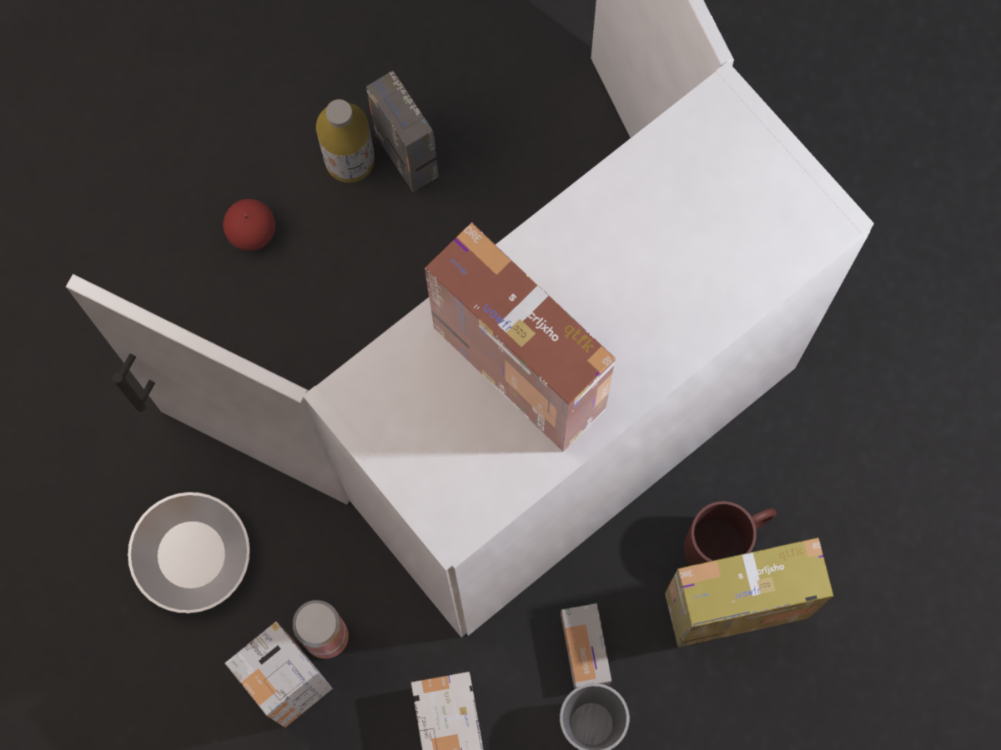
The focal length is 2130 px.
1. Please estimate how far the bottle at pixel (x=345, y=141) lies from the box at pixel (x=279, y=675). Reply in plain English.
The vector from the bottle at pixel (x=345, y=141) to the box at pixel (x=279, y=675) has a length of 0.64 m.
2. What distance is the mug at pixel (x=722, y=532) from the camera at? Reply in plain English.
The distance between the lens and the mug at pixel (x=722, y=532) is 2.54 m.
3. Find the real distance, not the image one, between point (x=293, y=58) and the mug at pixel (x=722, y=532). Reply in plain English.
Point (x=293, y=58) and the mug at pixel (x=722, y=532) sit about 0.80 m from each other.
4. What's the distance to the box at pixel (x=279, y=675) from the camera position? Reply in plain English.
Along the camera's viewing axis, the box at pixel (x=279, y=675) is 2.32 m out.
